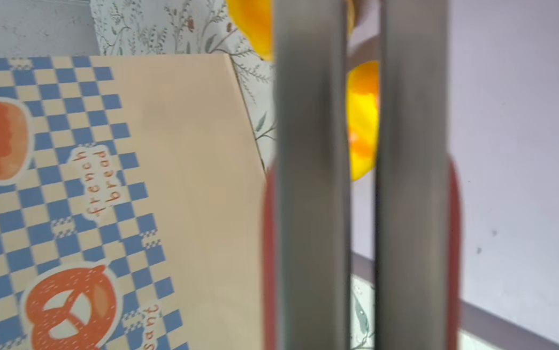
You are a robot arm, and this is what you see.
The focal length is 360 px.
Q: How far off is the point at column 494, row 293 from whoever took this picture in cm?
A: 18 cm.
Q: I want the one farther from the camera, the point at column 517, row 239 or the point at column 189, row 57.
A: The point at column 189, row 57.
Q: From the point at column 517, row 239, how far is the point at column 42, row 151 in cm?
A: 30 cm.
